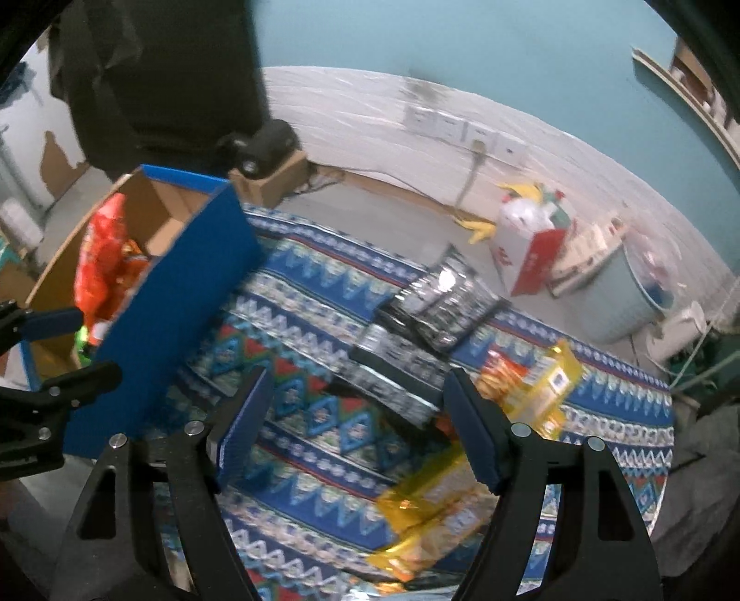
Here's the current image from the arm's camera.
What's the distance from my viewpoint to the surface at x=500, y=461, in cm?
Around 6.1 cm.
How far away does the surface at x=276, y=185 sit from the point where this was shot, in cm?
That's 85.7 cm.
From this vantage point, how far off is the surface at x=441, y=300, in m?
Looks like 0.264 m.
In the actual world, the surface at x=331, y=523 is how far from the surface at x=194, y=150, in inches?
About 36.5 in, straight-line.
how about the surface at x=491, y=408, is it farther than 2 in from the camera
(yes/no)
Yes
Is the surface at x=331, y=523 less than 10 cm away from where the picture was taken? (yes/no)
No
